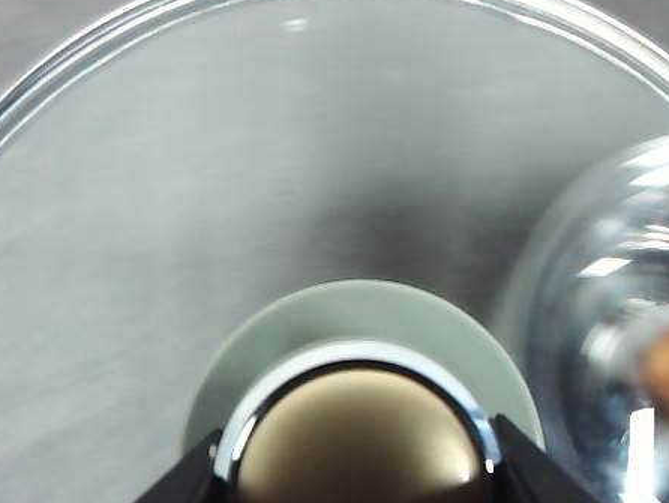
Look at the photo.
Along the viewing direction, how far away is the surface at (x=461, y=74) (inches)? 20.3
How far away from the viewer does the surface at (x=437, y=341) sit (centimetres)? 12.7
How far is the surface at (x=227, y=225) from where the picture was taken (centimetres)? 49.1
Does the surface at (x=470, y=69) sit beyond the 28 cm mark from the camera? yes
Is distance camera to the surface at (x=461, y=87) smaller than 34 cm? no
